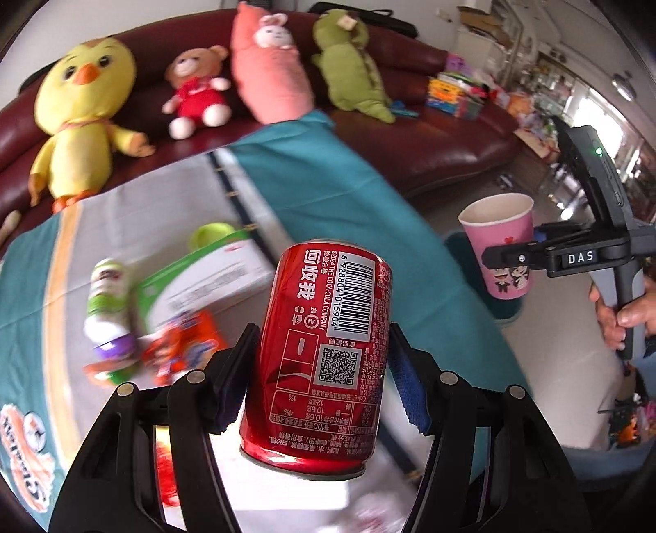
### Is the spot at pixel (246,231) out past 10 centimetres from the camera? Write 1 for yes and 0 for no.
1

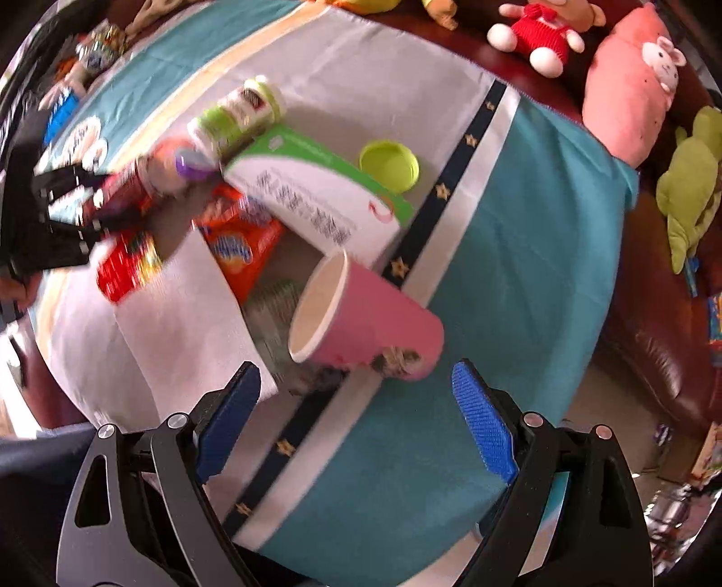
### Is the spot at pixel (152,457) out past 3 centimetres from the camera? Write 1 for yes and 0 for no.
1

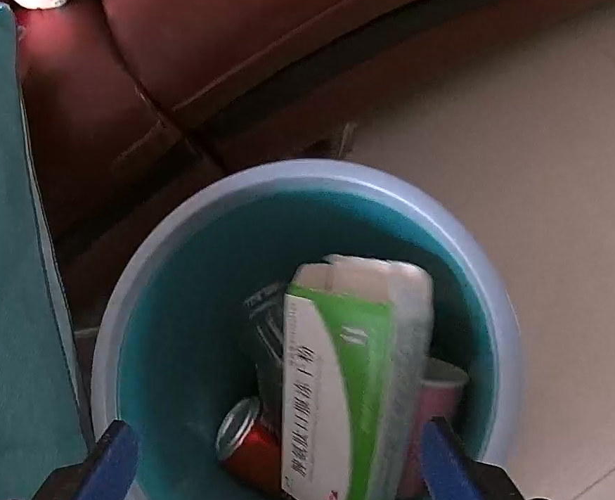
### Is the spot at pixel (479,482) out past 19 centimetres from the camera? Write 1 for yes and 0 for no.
0

